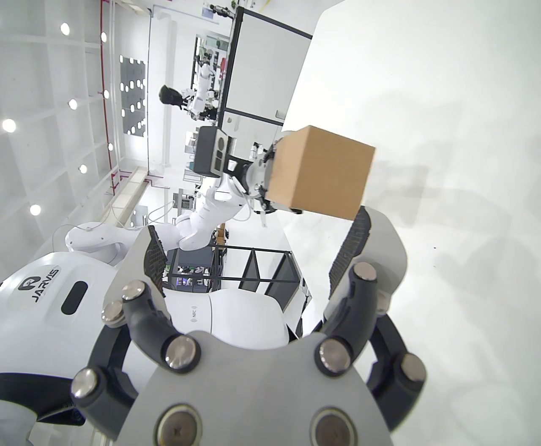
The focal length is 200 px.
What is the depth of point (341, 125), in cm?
42.6
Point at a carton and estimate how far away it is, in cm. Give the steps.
Pixel: (321, 172)
Endpoints: (308, 211), (330, 132)
Apparent span = sqrt((330 - 308)**2 + (211 - 132)**2) = 82 px
Actual span ~ 8.2 cm
Depth = focal length * actual span / apparent span = 200 * 8.2 / 82 = 20.0 cm
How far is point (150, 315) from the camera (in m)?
0.068
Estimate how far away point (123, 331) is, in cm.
7.5
